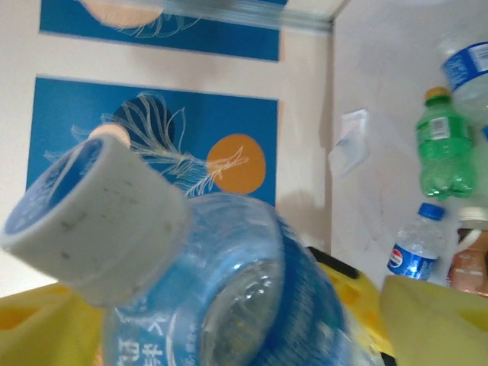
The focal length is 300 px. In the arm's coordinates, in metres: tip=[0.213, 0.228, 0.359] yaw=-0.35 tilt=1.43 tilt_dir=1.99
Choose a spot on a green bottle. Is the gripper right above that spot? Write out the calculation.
Green bottle: pixel (447, 174)
Where the gripper would land: right of the picture
Error right in the picture ≈ -0.191 m
Error up in the picture ≈ 0.128 m
Picture right, in the arm's axes = (cos(yaw), sin(yaw)) = (cos(-0.35), sin(-0.35)) = (0.939, -0.343)
Picture up, in the arm's axes = (-sin(yaw), cos(yaw)) = (0.343, 0.939)
Move = error right × picture right + error up × picture up = -0.191 × (0.939, -0.343) + 0.128 × (0.343, 0.939) = (-0.135, 0.186) m
Goal = tip + move = (0.213, 0.228) + (-0.135, 0.186) = (0.078, 0.414) m
Distance to move = √((-0.135)² + 0.186²) = 0.230 m
Lined up (within 0.02 m)? 0.230 ≥ 0.02, so no
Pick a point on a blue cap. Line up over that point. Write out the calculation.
Blue cap: pixel (431, 211)
Where the gripper would land: right of the picture
Error right in the picture ≈ -0.253 m
Error up in the picture ≈ 0.098 m
Picture right, in the arm's axes = (cos(yaw), sin(yaw)) = (cos(-0.35), sin(-0.35)) = (0.939, -0.343)
Picture up, in the arm's axes = (-sin(yaw), cos(yaw)) = (0.343, 0.939)
Move = error right × picture right + error up × picture up = -0.253 × (0.939, -0.343) + 0.098 × (0.343, 0.939) = (-0.204, 0.179) m
Goal = tip + move = (0.213, 0.228) + (-0.204, 0.179) = (0.009, 0.407) m
Distance to move = √((-0.204)² + 0.179²) = 0.271 m
Lined up already (within 0.02 m)? 0.271 ≥ 0.02, so no
